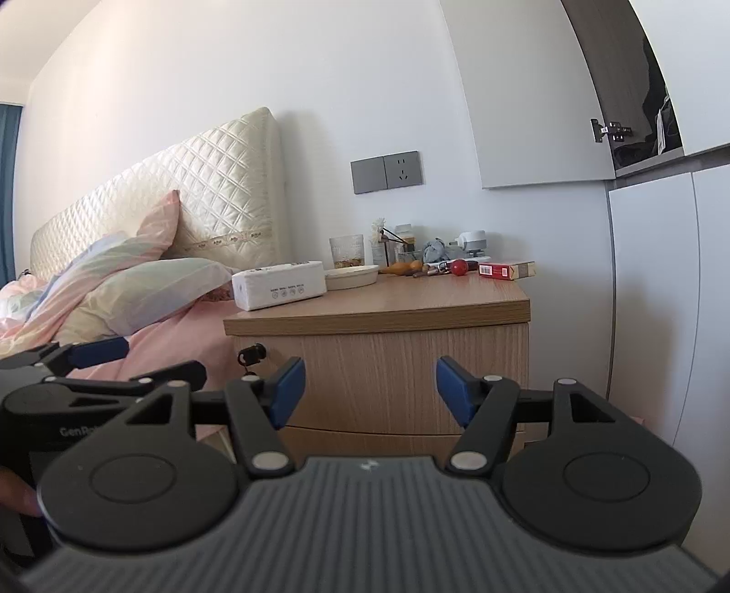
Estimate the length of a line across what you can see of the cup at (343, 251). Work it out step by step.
True size ≈ 7.4 cm
Edge pixels: (331, 253), (364, 249)
Apparent size = √((364 − 331)² + (253 − 249)²) = 33 px
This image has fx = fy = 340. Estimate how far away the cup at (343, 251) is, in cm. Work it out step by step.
Depth = focal length × true size / apparent size = 340 × 7.4 / 33 = 76.2 cm
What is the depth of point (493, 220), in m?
0.761
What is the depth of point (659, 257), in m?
0.465
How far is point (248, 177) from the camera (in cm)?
77.1
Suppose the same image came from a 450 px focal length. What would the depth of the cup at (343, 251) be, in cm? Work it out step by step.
Depth = focal length × true size / apparent size = 450 × 7.4 / 33 = 100.9 cm
